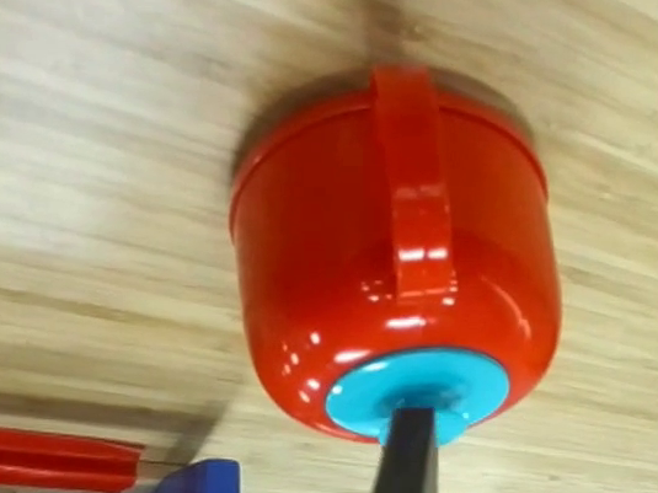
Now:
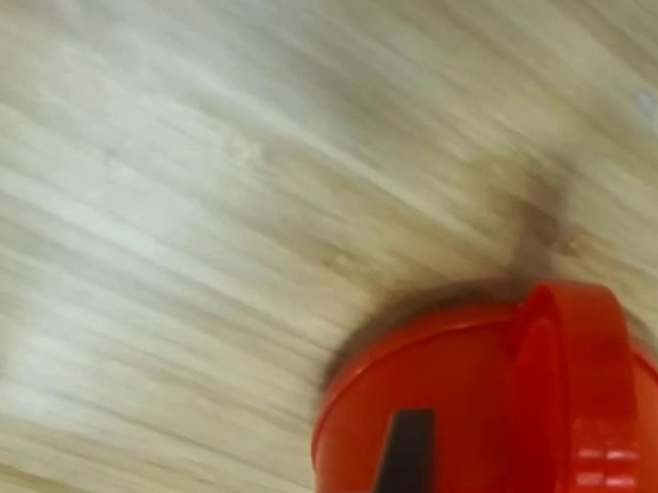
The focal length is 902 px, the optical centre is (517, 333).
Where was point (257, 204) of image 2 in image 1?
[126, 28]
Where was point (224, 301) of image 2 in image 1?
[125, 118]
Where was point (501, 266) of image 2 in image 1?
[358, 57]
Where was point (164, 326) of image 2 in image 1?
[79, 146]
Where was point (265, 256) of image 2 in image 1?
[147, 73]
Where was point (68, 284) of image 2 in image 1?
out of view
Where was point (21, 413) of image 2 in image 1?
out of view
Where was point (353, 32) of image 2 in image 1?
out of view
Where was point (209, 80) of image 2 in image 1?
out of view
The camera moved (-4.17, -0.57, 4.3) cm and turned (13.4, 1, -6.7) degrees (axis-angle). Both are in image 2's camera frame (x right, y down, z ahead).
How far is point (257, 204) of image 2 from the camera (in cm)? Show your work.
Same point in image 1: (126, 28)
Lens distortion: small
Without the rotation = (126, 28) rotated by (-13.4, -1, 6.7) degrees = (154, 206)
Disparity in x = 154 - 257 = -103 px
Pixels from centre = 154 - 517 = -363 px
Depth = (focal length * move right - pixels from centre * move ahead) / disparity = (902 * (-4.17) - (-363) * 4.3) / (-103) = (-3761.34 - (-1560.9)) / (-103) = -2200.44 / (-103) = 21.4 cm
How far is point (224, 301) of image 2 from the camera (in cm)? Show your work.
Same point in image 1: (125, 118)
Lens distortion: small
Without the rotation = (125, 118) rotated by (-13.4, -1, 6.7) degrees = (134, 288)
Disparity in x = 134 - 224 = -90 px
Pixels from centre = 134 - 517 = -383 px
Depth = (focal length * move right - pixels from centre * move ahead) / disparity = (902 * (-4.17) - (-383) * 4.3) / (-90) = (-3761.34 - (-1646.9)) / (-90) = -2114.44 / (-90) = 23.5 cm
